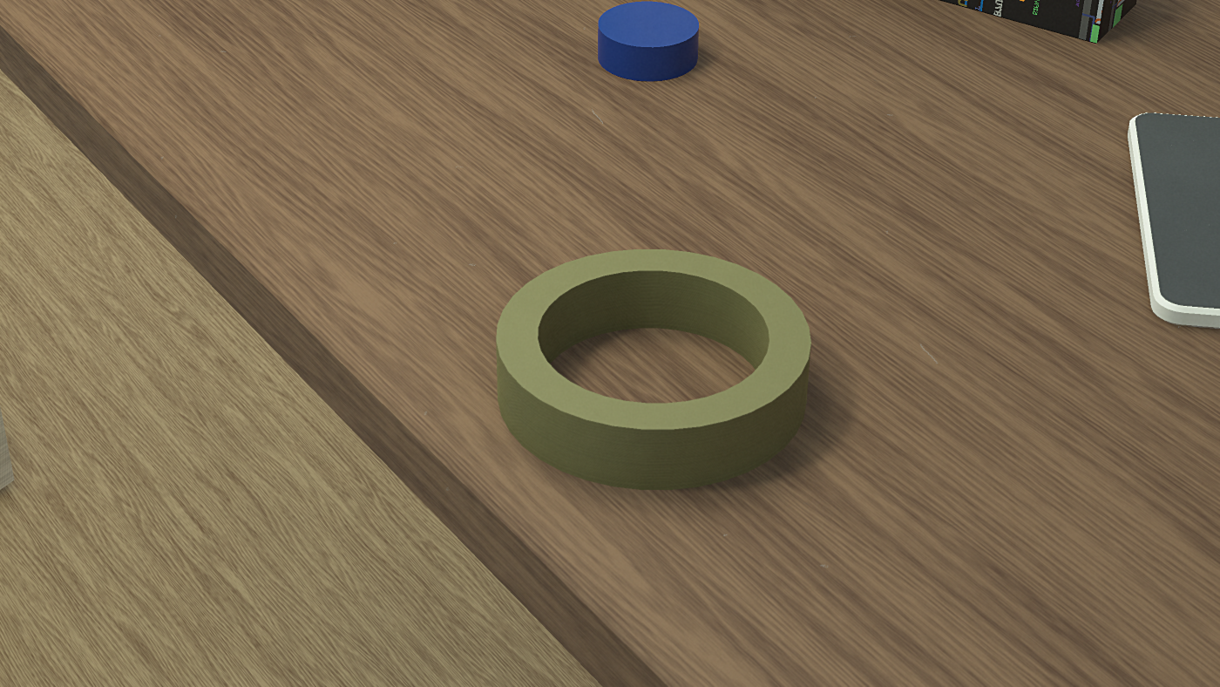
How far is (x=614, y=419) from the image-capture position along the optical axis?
0.665m

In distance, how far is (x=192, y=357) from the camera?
2.324 m

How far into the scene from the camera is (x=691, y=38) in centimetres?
89.4

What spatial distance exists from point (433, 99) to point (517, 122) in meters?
0.039

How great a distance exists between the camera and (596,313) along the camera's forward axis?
29.05 inches

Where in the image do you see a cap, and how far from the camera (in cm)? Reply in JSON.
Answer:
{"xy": [647, 41], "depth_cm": 89.0}

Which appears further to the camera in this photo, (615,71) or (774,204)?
(615,71)

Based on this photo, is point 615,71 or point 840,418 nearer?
point 840,418

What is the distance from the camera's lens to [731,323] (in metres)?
0.732

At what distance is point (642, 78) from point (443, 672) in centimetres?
112.6

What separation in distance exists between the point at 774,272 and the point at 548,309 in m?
0.102

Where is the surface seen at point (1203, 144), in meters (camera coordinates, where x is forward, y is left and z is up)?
(0.841, -0.233, 0.078)

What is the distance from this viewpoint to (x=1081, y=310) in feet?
2.492

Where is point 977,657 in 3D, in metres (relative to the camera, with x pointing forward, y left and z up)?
(0.614, -0.105, -0.090)

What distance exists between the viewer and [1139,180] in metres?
0.820

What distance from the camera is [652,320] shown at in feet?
2.446

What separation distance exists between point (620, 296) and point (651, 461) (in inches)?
3.48
